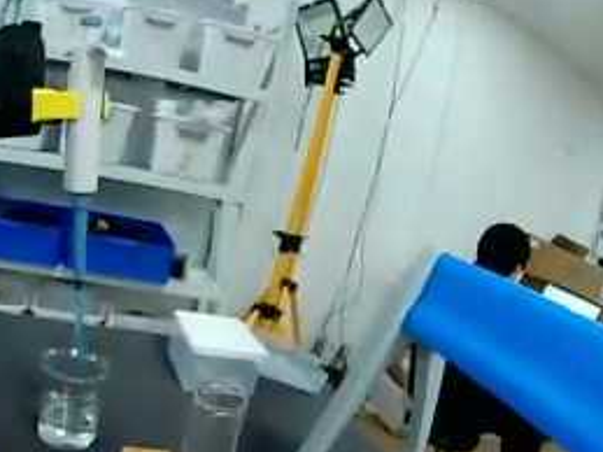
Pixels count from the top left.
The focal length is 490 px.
Question: What depth does the camera see the point at (52,380) at?
Answer: Approx. 0.38 meters.

Question: Are the camera and the point at (152,215) separated by more than 1 meter? Return a boolean.
Answer: True

Question: If I'm looking through this camera, how far away is the point at (508,92)?
Answer: Approx. 3.14 meters.

Question: What is the distance between the camera and the point at (289,422)?
Answer: Approx. 0.59 meters.

Question: Is the point at (224,397) more distant from the camera than 0.2 meters? Return a boolean.
Answer: False

Question: In this picture, how far from the camera is the point at (378,187)?
Answer: Approx. 2.83 meters.

Question: Along the viewing direction, how far away is the point at (150,122)?
Answer: Approx. 2.13 meters.

